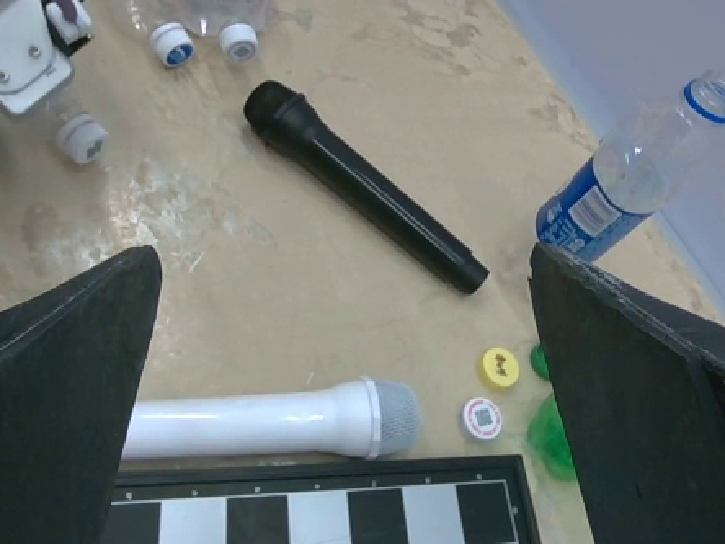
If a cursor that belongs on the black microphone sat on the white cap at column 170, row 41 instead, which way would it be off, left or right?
left
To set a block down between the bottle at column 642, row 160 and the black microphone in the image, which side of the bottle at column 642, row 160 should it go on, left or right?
left
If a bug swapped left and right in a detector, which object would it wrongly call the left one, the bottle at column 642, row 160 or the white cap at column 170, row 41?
the bottle
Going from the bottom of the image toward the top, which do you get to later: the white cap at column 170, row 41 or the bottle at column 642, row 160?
the white cap
